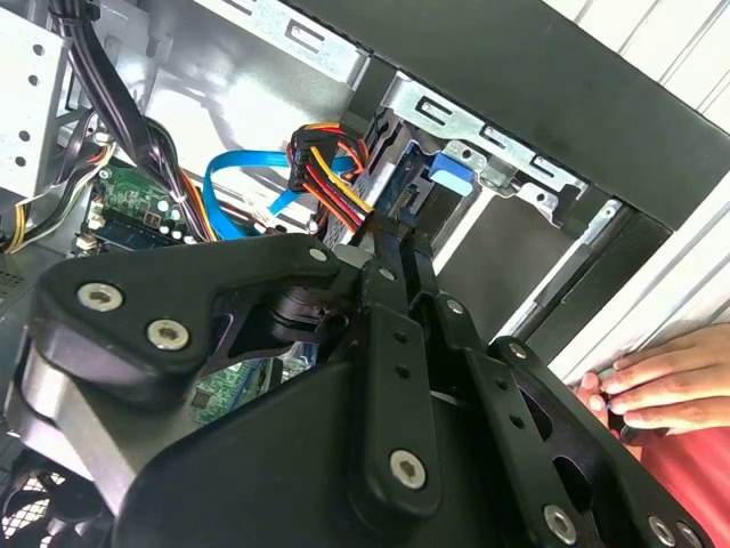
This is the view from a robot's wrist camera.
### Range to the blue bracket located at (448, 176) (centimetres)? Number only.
16.9

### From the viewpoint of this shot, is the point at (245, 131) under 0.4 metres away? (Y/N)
Y

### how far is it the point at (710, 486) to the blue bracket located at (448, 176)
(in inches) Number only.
22.8

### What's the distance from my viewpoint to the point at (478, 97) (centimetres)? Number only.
14.5

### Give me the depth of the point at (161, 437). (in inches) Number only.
2.7

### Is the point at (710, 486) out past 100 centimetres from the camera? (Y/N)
N

